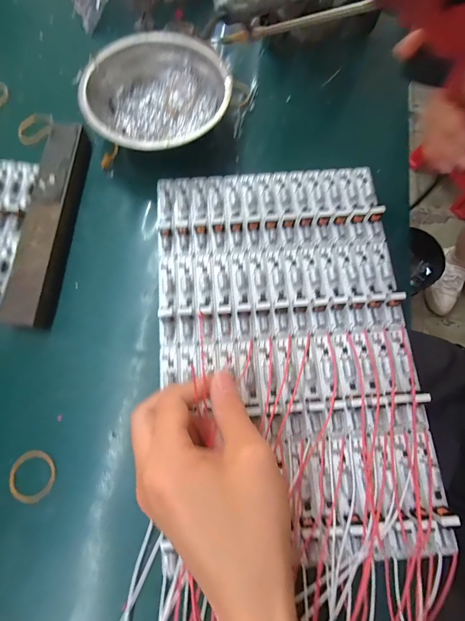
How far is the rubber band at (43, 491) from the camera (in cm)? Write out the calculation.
Edge pixels: (32, 449), (32, 504)
Actual span ~ 3.9 cm
Apparent span = 504 - 449 = 55 px
Focal length ~ 300 px
Depth = focal length * actual span / apparent span = 300 * 3.9 / 55 = 21.3 cm
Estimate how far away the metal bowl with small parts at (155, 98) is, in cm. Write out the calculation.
Edge pixels: (78, 90), (232, 90)
Actual span ~ 14.2 cm
Apparent span = 232 - 78 = 154 px
Depth = focal length * actual span / apparent span = 300 * 14.2 / 154 = 27.7 cm
